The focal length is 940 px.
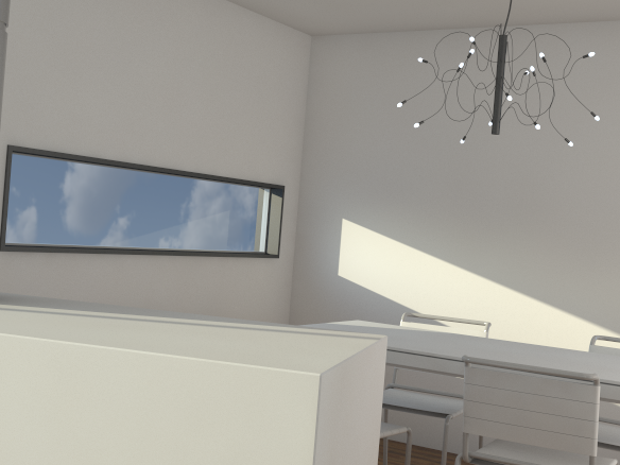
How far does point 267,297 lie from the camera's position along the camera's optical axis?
17.1 feet

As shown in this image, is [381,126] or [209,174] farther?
[381,126]

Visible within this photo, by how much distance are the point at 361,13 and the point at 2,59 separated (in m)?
2.68

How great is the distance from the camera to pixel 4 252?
3547mm

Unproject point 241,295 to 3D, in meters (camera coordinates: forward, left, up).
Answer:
(4.99, 0.36, -0.34)

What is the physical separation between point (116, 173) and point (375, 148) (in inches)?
62.9

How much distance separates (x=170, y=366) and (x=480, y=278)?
11.0 ft

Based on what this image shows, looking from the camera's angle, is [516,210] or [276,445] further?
[516,210]

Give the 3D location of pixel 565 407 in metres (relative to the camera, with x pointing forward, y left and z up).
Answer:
(2.68, -0.71, -0.49)

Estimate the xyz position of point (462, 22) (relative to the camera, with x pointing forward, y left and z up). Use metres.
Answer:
(4.84, -0.77, 1.07)

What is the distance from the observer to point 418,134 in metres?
5.07

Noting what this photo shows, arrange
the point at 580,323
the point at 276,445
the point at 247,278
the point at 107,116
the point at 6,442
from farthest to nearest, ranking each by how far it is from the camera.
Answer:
1. the point at 247,278
2. the point at 580,323
3. the point at 107,116
4. the point at 6,442
5. the point at 276,445

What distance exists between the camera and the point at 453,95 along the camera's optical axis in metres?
4.98

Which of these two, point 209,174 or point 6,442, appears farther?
point 209,174

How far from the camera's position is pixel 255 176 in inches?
198

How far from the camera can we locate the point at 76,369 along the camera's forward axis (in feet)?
5.77

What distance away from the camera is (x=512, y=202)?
4810 millimetres

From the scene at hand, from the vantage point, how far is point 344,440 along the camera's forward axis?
1910mm

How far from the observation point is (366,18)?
4884 mm

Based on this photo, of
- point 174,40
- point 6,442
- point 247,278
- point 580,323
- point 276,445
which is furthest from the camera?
point 247,278

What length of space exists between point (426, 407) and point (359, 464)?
5.22 feet

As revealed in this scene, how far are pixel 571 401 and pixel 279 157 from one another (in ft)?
9.32

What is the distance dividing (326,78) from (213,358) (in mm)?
3816
